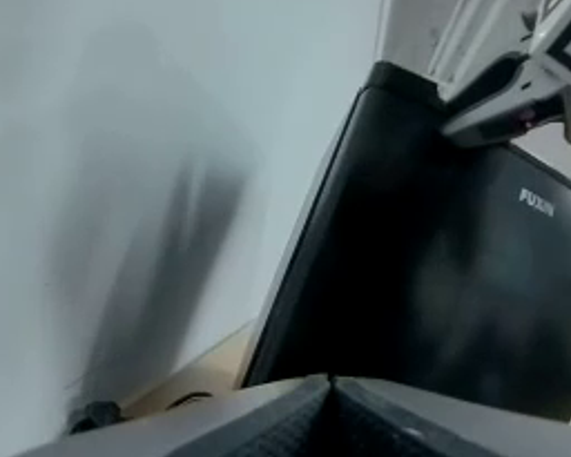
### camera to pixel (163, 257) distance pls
0.451 meters

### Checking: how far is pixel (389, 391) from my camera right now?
0.096 meters

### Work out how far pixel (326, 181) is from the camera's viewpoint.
0.320 meters

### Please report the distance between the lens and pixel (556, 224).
0.312 meters

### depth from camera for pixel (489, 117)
0.226 meters

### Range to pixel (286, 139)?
0.808 meters

